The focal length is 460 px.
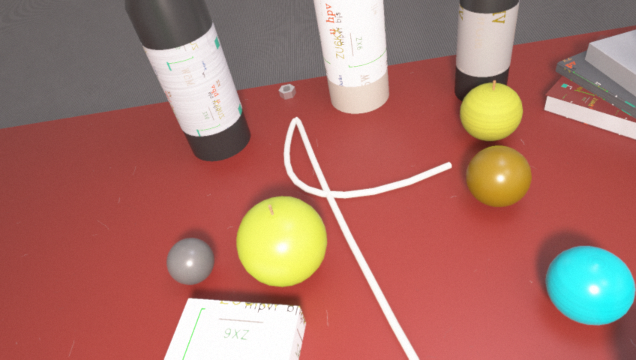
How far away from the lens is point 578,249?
33.8 cm

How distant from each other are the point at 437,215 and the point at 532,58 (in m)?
0.295

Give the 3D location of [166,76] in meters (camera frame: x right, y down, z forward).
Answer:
(-0.156, -0.107, 0.476)

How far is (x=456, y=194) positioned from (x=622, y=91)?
0.206 m

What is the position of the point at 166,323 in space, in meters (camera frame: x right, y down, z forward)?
(-0.134, 0.127, 0.409)

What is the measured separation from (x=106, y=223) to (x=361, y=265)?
29.2 cm

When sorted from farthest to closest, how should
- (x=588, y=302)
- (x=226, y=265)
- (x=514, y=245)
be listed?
(x=226, y=265), (x=514, y=245), (x=588, y=302)

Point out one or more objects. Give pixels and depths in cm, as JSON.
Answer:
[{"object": "ball", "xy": [590, 285], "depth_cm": 31.7}, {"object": "nut", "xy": [287, 91], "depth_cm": 61.7}]

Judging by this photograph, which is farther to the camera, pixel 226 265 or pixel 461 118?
pixel 461 118

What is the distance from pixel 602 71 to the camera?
50.1 centimetres

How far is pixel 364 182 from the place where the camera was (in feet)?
1.611

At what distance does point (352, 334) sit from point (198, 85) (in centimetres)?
29.2

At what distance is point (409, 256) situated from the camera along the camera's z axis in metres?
0.417

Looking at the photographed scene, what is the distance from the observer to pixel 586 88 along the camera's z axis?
50.3 centimetres

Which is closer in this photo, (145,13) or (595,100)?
(145,13)

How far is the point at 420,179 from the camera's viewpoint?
1.562 feet

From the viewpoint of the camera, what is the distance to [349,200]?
0.477m

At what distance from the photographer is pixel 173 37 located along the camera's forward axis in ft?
1.456
